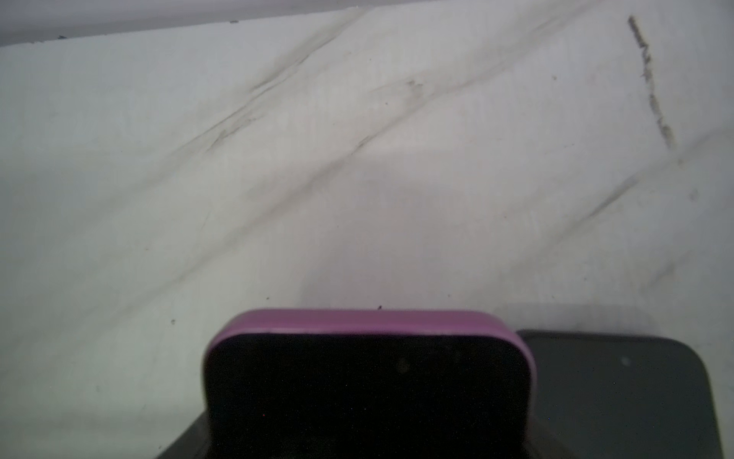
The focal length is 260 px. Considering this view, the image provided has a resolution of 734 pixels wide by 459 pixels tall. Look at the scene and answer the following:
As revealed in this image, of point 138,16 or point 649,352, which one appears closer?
point 649,352

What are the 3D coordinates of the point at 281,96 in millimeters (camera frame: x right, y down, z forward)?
(-44, -63, 139)

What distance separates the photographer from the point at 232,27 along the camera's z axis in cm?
15.0

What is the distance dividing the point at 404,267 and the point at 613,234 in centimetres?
9.5

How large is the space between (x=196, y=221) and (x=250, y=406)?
98 mm

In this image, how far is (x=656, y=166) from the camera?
121 millimetres

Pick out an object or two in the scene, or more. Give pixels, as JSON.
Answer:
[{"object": "pink-edged phone", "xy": [369, 378]}]

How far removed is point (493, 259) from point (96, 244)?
19.1cm

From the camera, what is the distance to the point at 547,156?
12.5 cm

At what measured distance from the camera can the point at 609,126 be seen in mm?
126

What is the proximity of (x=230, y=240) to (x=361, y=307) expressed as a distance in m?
0.069

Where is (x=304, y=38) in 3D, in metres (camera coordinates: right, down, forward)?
(-0.033, -0.096, 0.145)

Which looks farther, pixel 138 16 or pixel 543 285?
pixel 138 16

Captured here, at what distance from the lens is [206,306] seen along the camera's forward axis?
0.390ft

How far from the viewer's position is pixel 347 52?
14.2cm

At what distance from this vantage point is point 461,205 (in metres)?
0.122

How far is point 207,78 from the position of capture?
0.143 m
